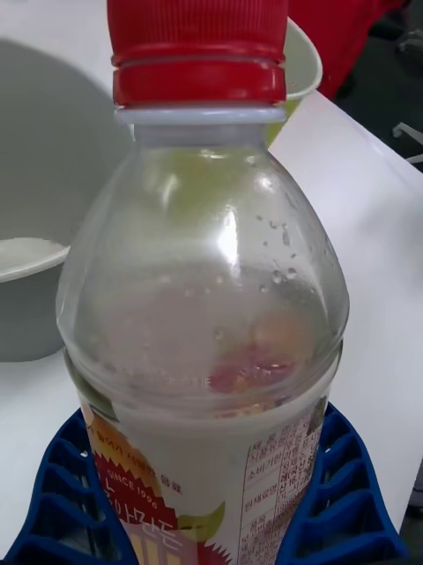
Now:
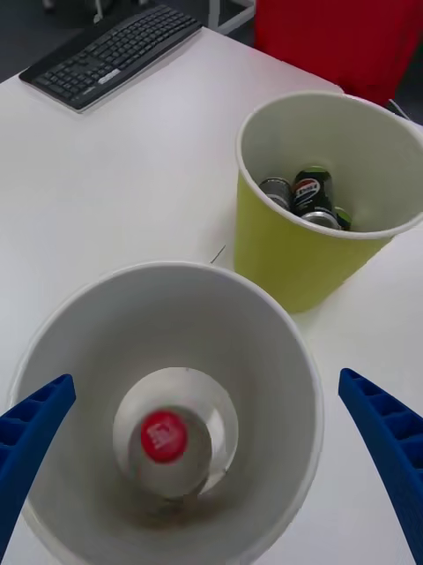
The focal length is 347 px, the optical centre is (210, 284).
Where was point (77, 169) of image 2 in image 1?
out of view
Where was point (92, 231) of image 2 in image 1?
out of view
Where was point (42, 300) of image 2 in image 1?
out of view
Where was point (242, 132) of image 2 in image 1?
out of view
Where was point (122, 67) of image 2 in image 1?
out of view
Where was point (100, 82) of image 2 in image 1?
out of view
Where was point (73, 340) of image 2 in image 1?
out of view
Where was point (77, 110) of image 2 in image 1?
out of view
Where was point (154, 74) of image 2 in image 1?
out of view
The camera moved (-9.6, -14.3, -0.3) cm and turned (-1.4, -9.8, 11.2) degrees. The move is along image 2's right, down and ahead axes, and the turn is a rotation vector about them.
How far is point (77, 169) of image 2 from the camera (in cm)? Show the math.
In image 1: out of view, so can't triangulate
Estimated depth ≈ 62.0 cm
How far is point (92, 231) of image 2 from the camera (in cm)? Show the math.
In image 1: out of view, so can't triangulate
Estimated depth ≈ 55.8 cm
